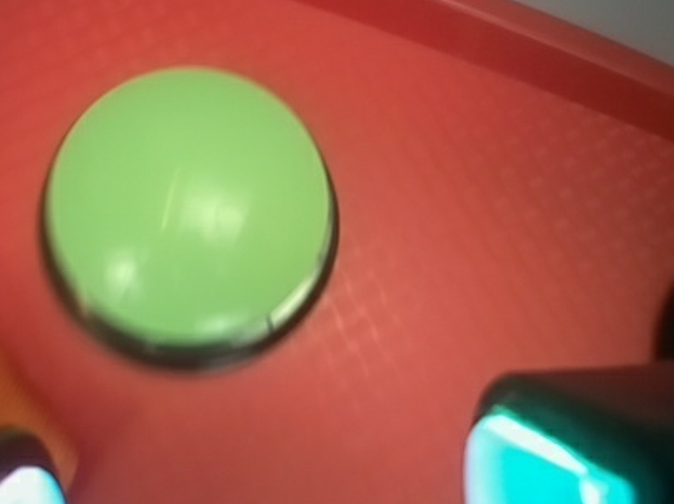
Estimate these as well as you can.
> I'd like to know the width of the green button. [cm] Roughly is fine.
7 centimetres
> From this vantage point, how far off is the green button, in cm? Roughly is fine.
The camera is 14 centimetres from the green button.
